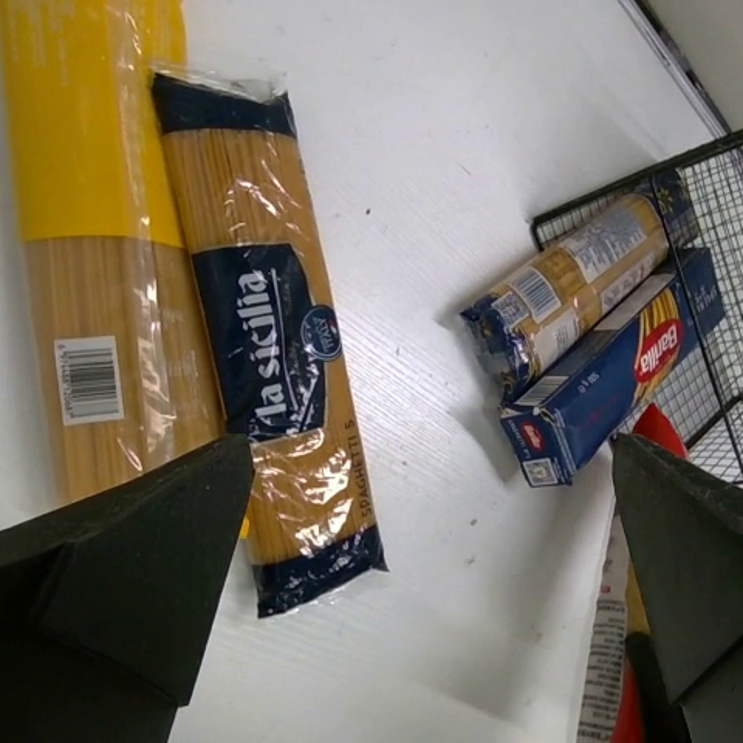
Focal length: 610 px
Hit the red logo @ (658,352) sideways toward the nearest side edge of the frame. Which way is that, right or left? right
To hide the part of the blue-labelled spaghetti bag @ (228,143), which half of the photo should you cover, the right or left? left
